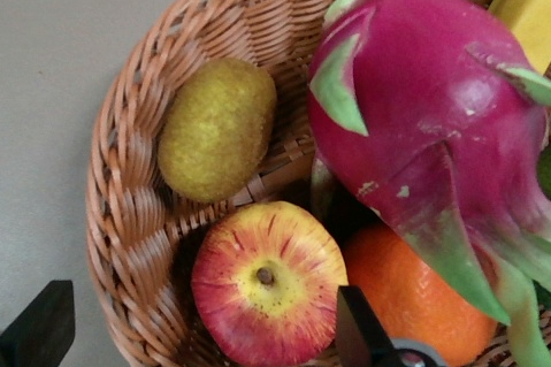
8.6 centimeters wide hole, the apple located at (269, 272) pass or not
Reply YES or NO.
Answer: YES.
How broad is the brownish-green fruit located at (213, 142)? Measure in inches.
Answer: 1.9 inches.
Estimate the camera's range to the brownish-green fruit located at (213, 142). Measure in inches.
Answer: 7.5 inches.
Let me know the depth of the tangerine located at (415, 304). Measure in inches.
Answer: 7.6 inches.
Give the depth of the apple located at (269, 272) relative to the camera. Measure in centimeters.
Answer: 18.6 centimeters.
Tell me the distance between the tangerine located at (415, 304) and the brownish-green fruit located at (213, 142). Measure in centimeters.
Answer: 11.2 centimeters.
